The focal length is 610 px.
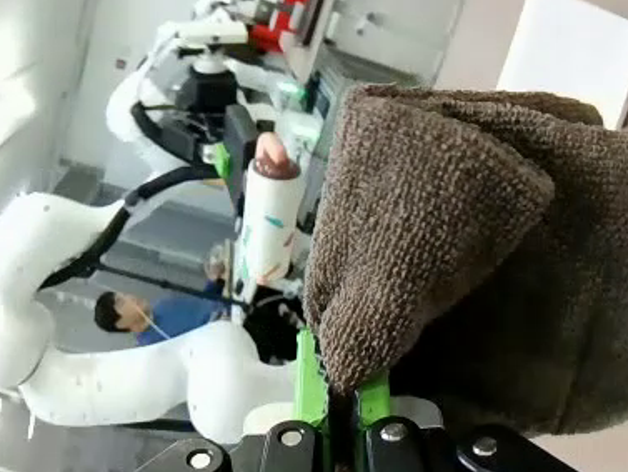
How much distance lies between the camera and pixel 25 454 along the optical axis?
3008 mm

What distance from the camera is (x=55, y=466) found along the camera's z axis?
306.1cm

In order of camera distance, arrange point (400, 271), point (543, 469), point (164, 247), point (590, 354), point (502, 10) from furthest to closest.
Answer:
point (164, 247) > point (502, 10) > point (590, 354) > point (400, 271) > point (543, 469)

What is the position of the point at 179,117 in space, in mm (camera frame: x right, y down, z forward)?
(-151, -134, 667)

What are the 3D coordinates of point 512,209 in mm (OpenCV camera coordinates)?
(40, -5, 118)

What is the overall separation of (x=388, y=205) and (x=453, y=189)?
1.4cm

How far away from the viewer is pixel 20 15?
3430mm

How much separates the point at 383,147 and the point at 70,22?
509.7cm

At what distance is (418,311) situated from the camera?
12.0 cm

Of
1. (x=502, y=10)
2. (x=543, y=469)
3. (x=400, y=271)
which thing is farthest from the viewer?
(x=502, y=10)

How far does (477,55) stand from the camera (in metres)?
0.767

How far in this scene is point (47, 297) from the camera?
13.283ft

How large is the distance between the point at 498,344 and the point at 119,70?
5617mm

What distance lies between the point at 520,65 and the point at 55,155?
5284 millimetres

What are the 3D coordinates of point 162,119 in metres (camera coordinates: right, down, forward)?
(-0.173, -0.134, 0.674)

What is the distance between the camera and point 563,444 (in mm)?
436

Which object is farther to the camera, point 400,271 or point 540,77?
point 540,77

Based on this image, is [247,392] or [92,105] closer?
[247,392]

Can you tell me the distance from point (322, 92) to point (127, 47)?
3.532 m

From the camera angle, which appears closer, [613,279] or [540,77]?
[613,279]

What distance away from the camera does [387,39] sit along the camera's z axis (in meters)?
2.838

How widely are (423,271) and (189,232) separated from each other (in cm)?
528.4

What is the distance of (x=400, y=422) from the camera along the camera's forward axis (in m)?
0.106
